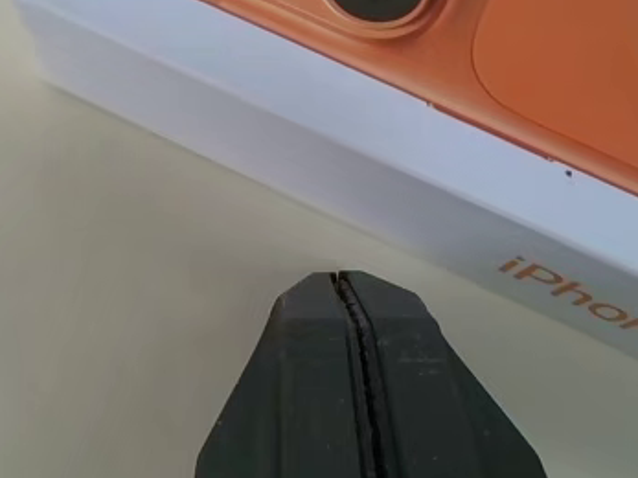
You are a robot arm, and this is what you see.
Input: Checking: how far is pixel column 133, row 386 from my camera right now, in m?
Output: 0.091
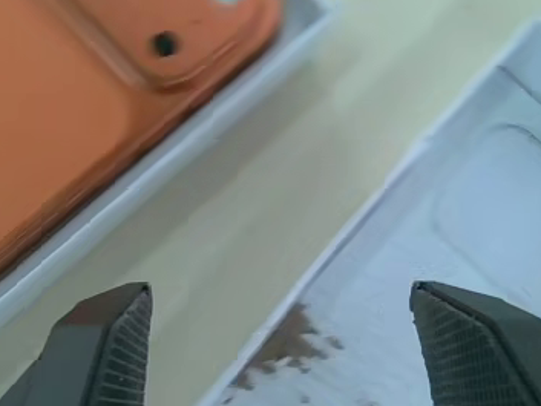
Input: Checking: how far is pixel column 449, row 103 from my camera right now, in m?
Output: 0.206
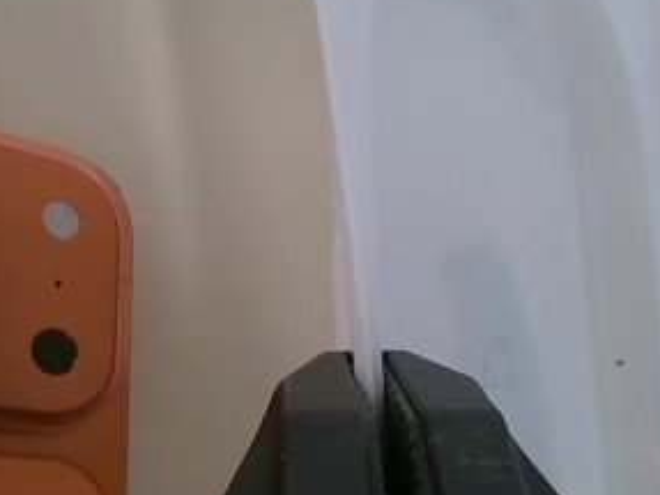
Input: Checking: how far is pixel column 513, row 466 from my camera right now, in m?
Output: 0.072
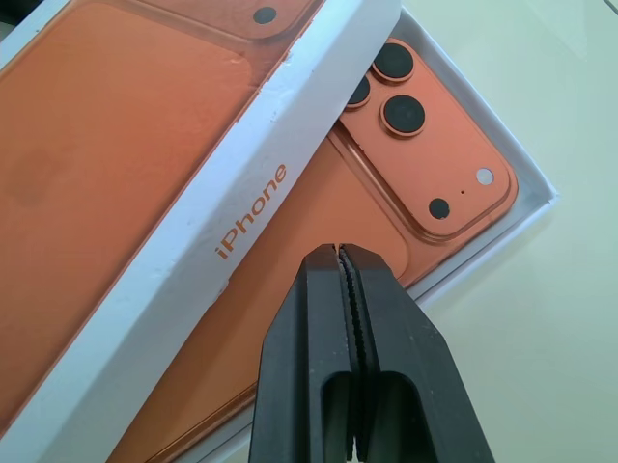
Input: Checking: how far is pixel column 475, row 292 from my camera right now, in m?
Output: 0.124
